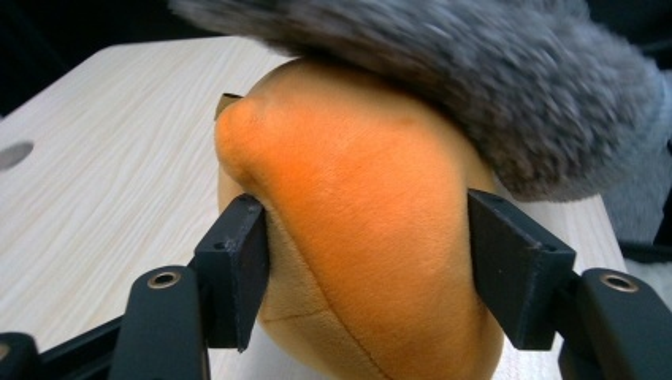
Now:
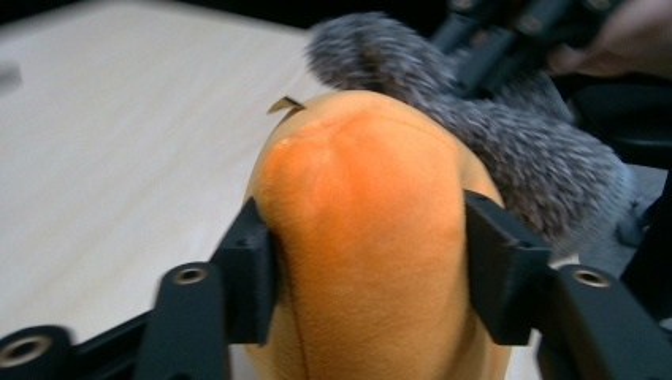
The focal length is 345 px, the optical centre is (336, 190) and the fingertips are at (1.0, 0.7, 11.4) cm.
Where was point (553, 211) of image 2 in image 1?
[549, 159]
